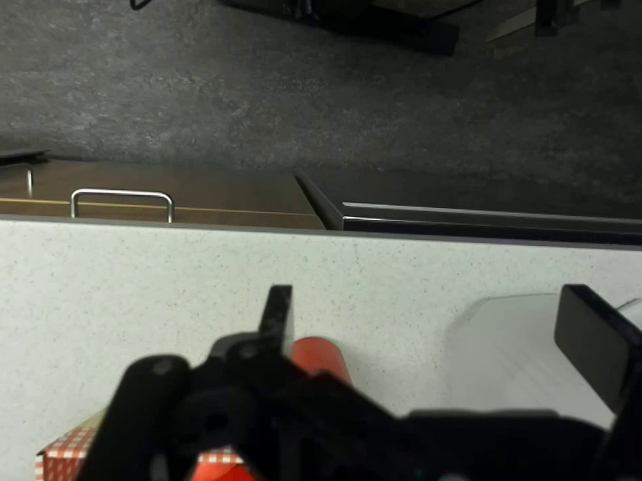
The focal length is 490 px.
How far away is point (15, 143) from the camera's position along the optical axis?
50.99 inches

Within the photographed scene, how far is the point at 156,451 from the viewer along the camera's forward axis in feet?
0.28

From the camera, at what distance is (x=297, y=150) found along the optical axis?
53.57 inches

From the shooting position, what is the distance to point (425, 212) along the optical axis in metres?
0.61

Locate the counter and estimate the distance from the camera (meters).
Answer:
(97,280), 0.467 meters

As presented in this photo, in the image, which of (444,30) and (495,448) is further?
(444,30)

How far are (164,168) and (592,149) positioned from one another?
4.075 feet

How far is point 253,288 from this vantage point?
481 millimetres

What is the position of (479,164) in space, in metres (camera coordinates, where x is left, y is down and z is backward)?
(-0.467, -0.224, -1.442)

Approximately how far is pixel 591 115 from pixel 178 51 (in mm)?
1196

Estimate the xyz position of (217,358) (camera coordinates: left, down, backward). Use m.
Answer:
(0.026, 0.029, -0.121)

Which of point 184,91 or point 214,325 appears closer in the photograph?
point 214,325

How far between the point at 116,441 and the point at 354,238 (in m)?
0.39

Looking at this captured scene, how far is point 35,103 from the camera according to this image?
1.27 metres

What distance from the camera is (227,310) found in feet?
1.59

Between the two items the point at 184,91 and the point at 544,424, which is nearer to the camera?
the point at 544,424

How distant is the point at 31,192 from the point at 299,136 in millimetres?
771

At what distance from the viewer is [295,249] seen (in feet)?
1.55
